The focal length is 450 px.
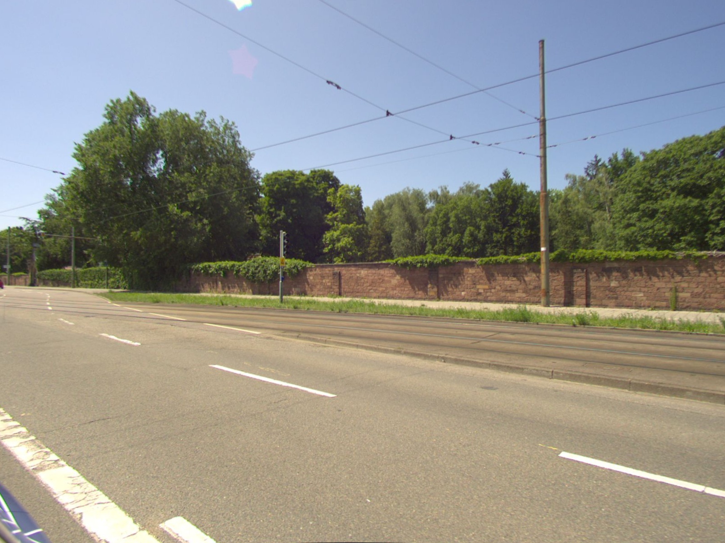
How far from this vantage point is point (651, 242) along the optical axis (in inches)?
1907

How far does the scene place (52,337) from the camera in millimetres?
11239

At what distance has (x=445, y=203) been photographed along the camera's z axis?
79.1 m

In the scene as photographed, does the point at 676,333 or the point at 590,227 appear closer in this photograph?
the point at 676,333

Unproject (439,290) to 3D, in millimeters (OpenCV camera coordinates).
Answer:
(3844, 931, 22724)

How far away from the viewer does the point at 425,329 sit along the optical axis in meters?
13.0

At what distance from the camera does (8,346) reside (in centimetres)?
970

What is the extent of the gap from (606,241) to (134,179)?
6000cm

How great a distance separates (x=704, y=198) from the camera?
170 feet

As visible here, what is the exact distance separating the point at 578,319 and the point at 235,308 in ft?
48.6

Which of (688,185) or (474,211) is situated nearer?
(688,185)

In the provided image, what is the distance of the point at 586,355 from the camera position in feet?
27.5

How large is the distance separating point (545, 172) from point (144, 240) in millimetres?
32726

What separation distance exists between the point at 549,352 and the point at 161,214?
129 feet

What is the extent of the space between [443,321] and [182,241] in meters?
31.5

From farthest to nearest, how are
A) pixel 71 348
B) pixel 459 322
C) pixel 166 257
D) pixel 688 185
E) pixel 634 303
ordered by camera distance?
1. pixel 688 185
2. pixel 166 257
3. pixel 634 303
4. pixel 459 322
5. pixel 71 348

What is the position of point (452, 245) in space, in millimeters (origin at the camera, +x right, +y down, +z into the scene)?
(13652, -3765, 68634)

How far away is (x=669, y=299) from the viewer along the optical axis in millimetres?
16525

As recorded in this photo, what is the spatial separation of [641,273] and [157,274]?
123ft

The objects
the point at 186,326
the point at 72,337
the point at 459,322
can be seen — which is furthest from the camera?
the point at 459,322

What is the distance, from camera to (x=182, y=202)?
132ft

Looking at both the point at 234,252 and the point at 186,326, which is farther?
the point at 234,252

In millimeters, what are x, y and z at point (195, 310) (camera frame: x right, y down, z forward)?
(-7832, 1794, 21008)
